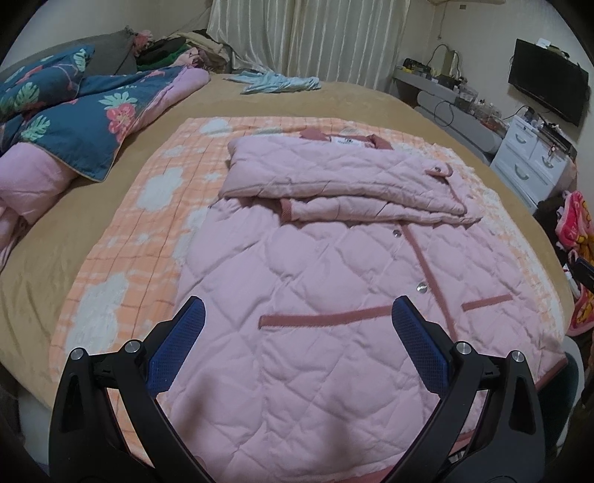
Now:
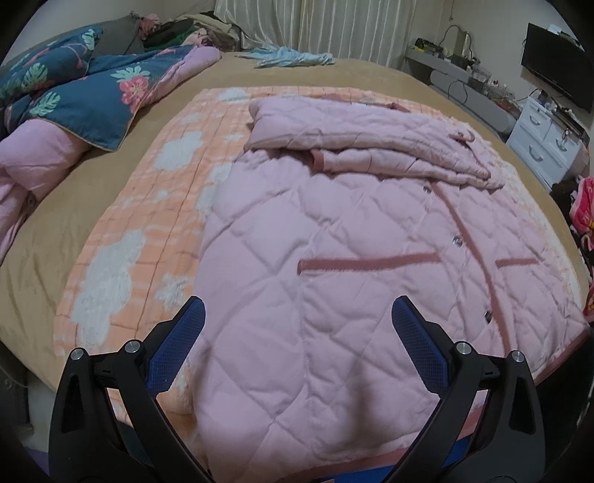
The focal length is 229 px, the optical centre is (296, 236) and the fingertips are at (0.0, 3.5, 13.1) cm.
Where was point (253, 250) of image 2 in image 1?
[219, 307]
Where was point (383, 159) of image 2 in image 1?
[351, 207]
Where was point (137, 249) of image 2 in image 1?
[121, 292]
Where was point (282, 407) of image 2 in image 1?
[245, 438]
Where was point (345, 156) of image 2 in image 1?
[313, 206]
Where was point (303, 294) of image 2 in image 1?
[262, 347]
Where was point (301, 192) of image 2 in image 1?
[267, 245]
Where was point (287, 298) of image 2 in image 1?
[248, 350]
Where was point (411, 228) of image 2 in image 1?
[372, 280]
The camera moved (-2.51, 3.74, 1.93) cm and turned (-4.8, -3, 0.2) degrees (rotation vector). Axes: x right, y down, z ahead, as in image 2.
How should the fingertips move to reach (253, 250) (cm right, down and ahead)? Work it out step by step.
Match in image 1: (219, 307)
Lens distortion: too large to triangulate
Depth ~ 18.6 cm
Right of the camera = (x - centre x) * depth / focal length = (253 - 296) * 18.6 / 229 = -3.5 cm
Down from the camera = (y - centre y) * depth / focal length = (250 - 236) * 18.6 / 229 = 1.1 cm
From the fingertips = (right, down, depth) - fingertips = (-3.5, 1.1, 18.6) - (0.0, 3.5, 13.1) = (-3.5, -2.4, 5.5) cm
Between the fingers? no
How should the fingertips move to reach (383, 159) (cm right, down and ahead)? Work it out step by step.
Match in image 1: (351, 207)
Lens distortion: too large to triangulate
Depth ~ 28.3 cm
Right of the camera ~ 11.7 cm
Down from the camera ~ -10.5 cm
From the fingertips = (right, down, depth) - fingertips = (11.7, -10.5, 28.3) - (0.0, 3.5, 13.1) = (11.7, -14.0, 15.2) cm
Between the fingers? no
